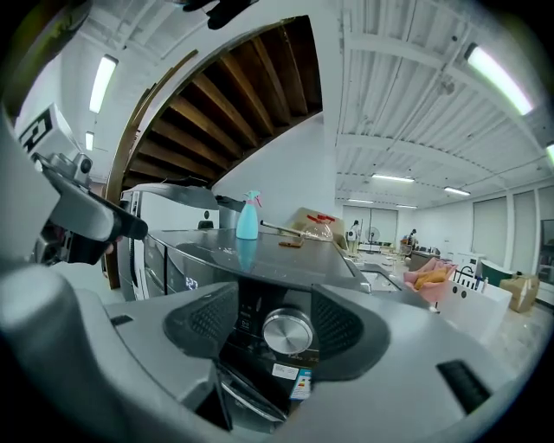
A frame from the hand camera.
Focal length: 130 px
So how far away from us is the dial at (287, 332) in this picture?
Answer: Approximately 0.4 feet.
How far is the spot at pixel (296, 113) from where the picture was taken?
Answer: Approximately 5.0 feet.
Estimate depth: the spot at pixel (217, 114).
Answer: Approximately 3.5 feet.
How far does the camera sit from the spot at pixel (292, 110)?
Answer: Approximately 4.8 feet.
